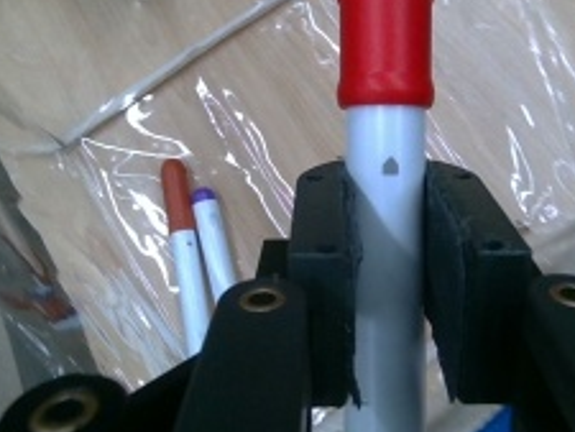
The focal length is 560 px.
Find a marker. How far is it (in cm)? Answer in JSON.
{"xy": [384, 14], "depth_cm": 10.0}
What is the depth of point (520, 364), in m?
0.076
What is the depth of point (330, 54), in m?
0.367
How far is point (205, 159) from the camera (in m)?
0.352
